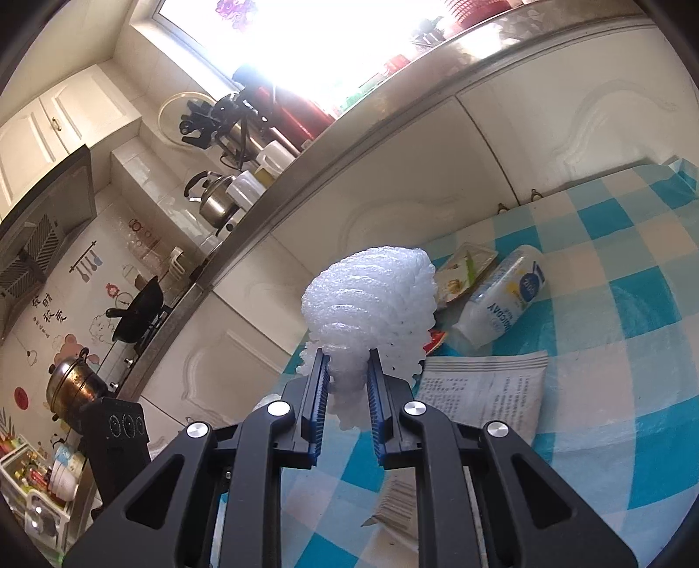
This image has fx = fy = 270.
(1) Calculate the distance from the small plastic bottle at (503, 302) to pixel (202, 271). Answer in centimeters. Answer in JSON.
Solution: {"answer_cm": 74.0}
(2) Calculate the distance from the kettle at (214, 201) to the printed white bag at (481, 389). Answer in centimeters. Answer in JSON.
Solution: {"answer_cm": 95.5}
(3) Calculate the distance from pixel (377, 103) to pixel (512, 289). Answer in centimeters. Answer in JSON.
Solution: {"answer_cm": 24.3}
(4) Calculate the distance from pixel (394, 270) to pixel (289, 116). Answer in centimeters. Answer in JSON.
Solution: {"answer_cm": 76.1}
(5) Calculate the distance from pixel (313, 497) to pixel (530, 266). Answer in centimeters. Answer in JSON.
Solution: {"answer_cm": 27.2}
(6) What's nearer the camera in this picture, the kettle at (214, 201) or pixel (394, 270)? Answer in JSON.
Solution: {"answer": "pixel (394, 270)"}
